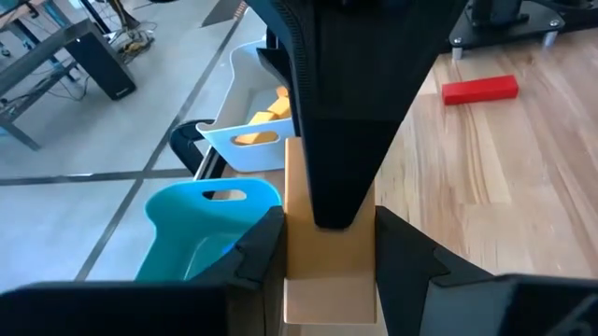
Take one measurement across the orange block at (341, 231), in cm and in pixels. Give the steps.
Real size ≈ 2.7 cm
Edge pixels: (287, 231), (374, 231)
Size in pixels = 374 - 287 = 87 px
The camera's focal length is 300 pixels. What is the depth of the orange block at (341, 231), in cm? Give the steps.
Distance = focal length × real size / size in pixels = 300 × 2.7 / 87 = 9.3 cm
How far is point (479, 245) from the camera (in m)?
0.25
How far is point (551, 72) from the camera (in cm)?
34.4
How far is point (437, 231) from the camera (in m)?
0.27
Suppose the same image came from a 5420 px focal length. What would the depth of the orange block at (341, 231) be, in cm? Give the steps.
Distance = focal length × real size / size in pixels = 5420 × 2.7 / 87 = 168.2 cm
